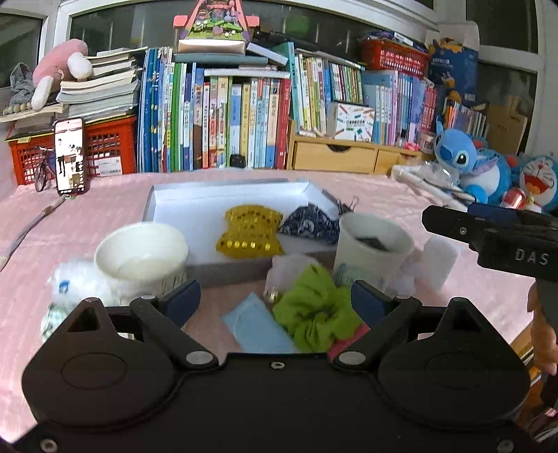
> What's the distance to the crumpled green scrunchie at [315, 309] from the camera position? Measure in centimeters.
19.6
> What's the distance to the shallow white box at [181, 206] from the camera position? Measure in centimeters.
41.3
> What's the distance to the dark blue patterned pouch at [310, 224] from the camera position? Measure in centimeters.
35.3
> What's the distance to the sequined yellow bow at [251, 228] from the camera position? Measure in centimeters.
31.6
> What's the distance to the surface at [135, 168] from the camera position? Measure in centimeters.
52.6
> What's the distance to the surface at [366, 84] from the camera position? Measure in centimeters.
63.6
